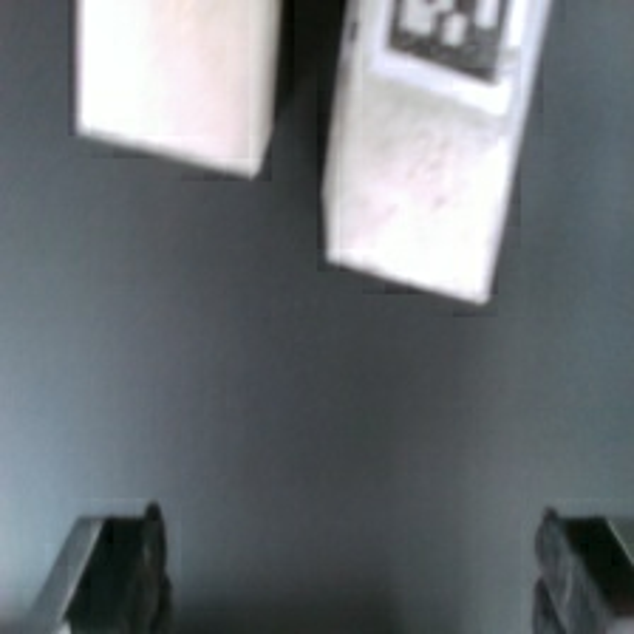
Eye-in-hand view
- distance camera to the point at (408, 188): 79 mm.
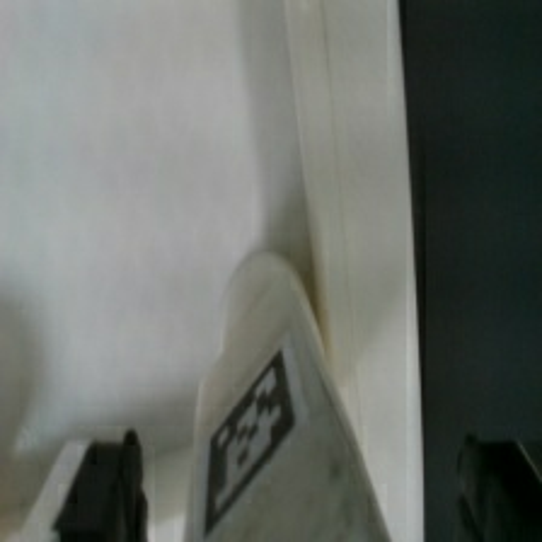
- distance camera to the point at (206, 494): 76 mm.
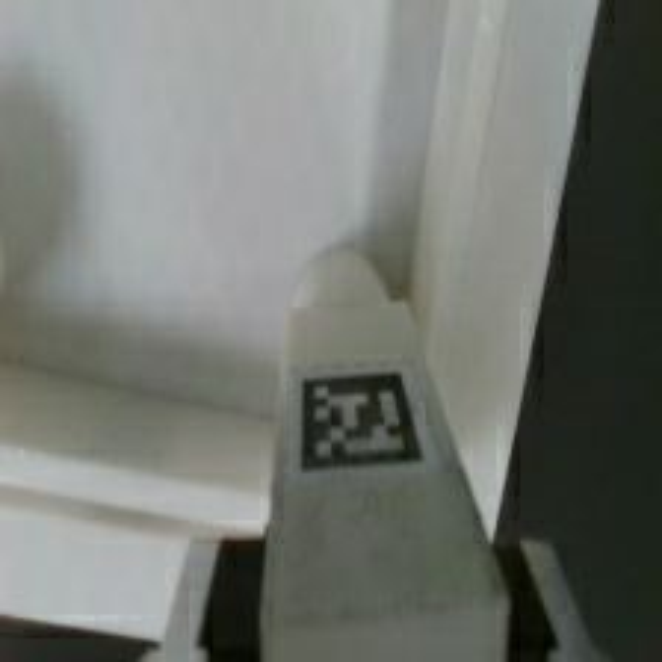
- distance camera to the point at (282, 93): 129 mm.
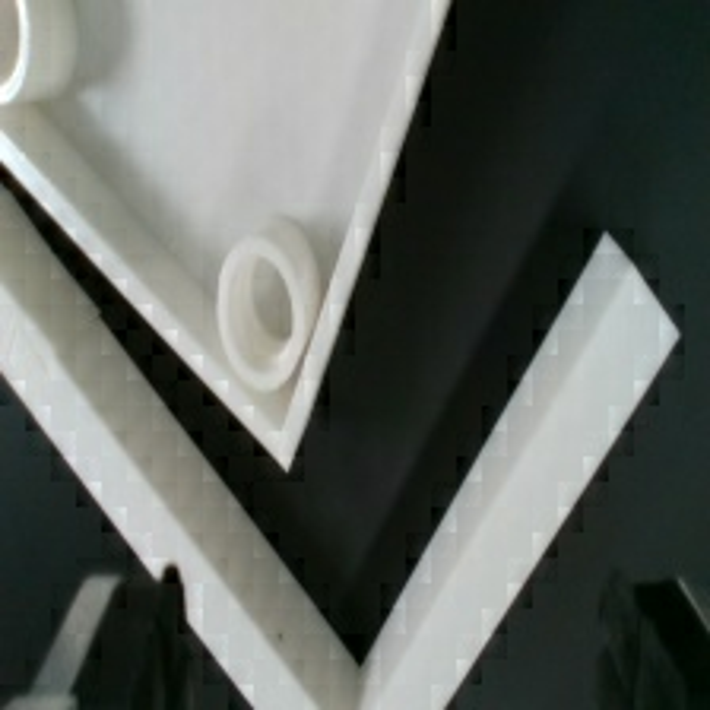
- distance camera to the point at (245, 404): 186 mm.
